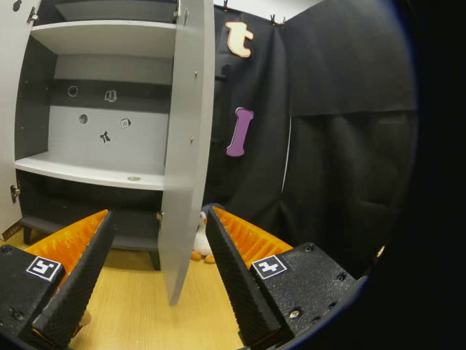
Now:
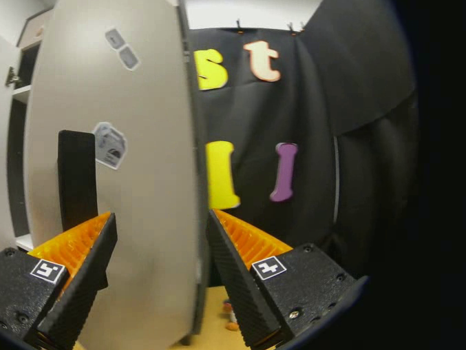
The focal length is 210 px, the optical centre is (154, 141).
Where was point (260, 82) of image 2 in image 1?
[232, 55]
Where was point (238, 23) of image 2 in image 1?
[225, 3]
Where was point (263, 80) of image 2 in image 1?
[235, 54]
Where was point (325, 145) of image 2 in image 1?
[279, 118]
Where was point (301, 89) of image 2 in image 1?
[267, 70]
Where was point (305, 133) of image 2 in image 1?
[263, 106]
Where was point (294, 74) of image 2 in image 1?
[264, 56]
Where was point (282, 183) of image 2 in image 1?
[237, 142]
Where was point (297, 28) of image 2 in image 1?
[278, 21]
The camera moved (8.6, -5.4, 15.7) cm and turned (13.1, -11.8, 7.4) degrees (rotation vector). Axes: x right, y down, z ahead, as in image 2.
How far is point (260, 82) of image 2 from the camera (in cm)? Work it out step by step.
Same point in image 1: (232, 55)
Lens distortion: too large to triangulate
Estimated depth ≈ 83.6 cm
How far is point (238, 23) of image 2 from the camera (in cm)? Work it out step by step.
Same point in image 1: (225, 3)
Lens distortion: too large to triangulate
Estimated depth ≈ 89.9 cm
